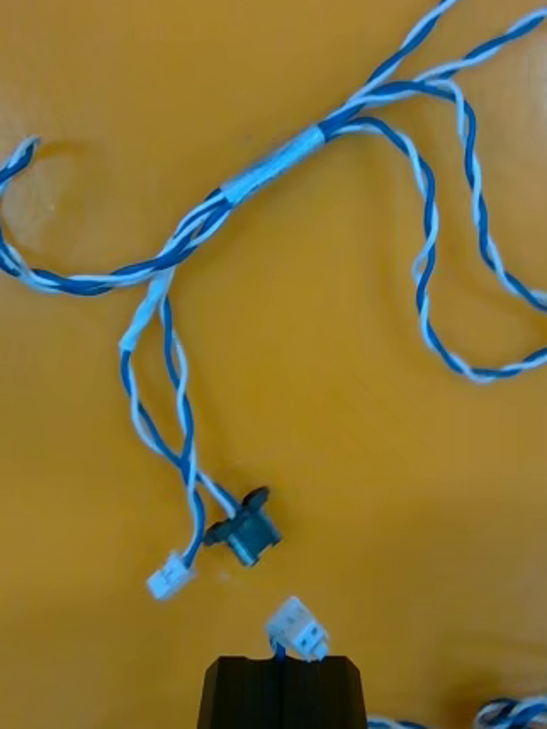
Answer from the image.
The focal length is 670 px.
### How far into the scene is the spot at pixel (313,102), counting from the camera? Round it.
Approx. 11 centimeters.

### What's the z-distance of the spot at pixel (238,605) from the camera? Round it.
Approx. 13 centimeters.

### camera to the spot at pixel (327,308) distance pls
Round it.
Approx. 12 centimeters.

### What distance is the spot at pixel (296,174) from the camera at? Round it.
Approx. 12 centimeters.

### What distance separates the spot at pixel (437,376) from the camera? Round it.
Approx. 12 centimeters.

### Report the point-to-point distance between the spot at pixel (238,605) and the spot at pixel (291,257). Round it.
Approx. 7 centimeters.

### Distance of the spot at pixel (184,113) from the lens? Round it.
Approx. 11 centimeters.

